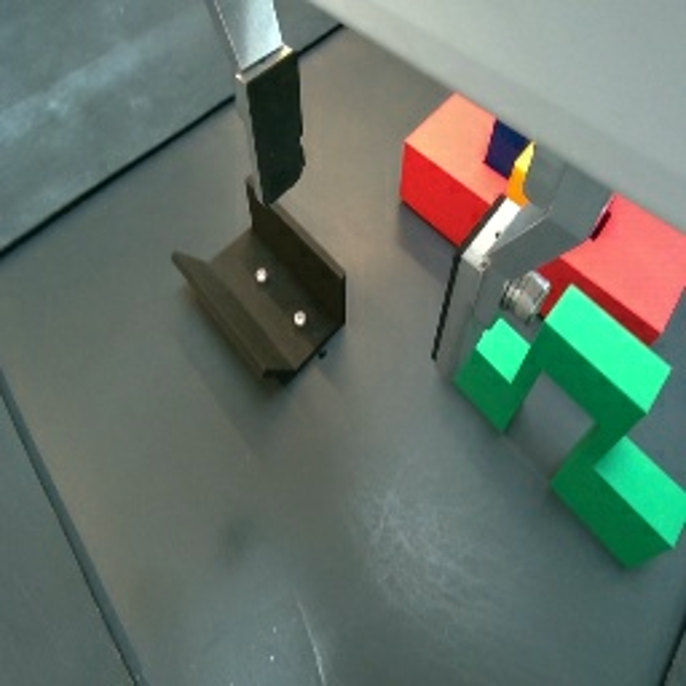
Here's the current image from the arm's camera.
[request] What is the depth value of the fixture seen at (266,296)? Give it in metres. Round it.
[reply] 0.36 m
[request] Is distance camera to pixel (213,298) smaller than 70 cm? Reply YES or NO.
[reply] YES
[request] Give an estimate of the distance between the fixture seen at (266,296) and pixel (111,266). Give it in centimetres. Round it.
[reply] 15 cm
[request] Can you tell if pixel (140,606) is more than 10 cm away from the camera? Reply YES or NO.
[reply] YES
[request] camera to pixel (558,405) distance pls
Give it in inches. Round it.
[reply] 13 in
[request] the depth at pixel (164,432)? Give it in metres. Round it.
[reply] 0.32 m
